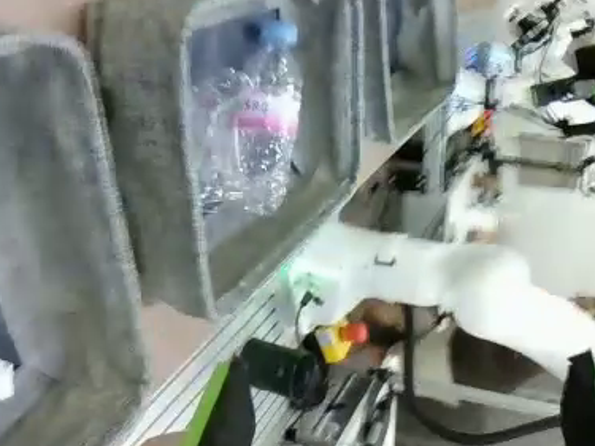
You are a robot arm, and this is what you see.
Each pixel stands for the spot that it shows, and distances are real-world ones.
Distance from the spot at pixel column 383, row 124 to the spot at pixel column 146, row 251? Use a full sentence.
Measured point to point, the spot at pixel column 146, row 251 and the spot at pixel column 383, row 124 are 365mm apart.
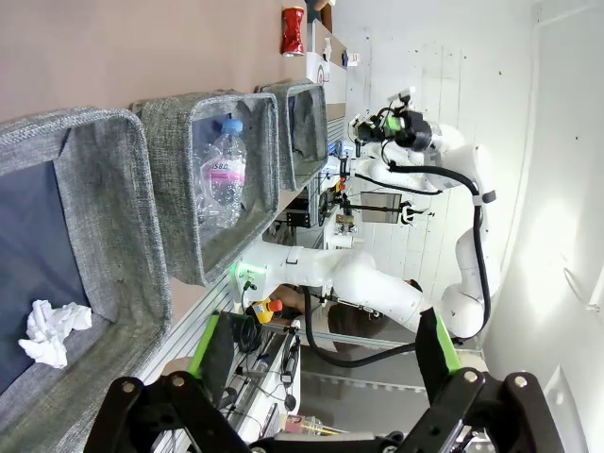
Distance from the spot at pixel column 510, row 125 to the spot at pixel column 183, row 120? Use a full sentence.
Measured point to point, the spot at pixel column 183, row 120 and the spot at pixel column 510, row 125 are 3426mm apart.
